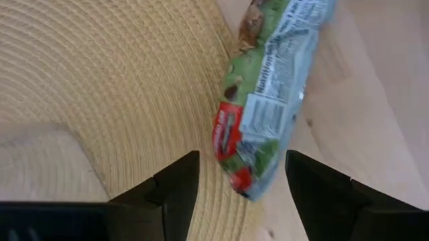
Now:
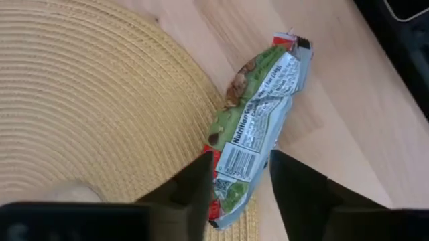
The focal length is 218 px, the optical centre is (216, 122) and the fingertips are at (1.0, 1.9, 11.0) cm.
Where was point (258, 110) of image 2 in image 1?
[282, 50]
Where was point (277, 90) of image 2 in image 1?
[305, 19]
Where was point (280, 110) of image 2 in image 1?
[305, 49]
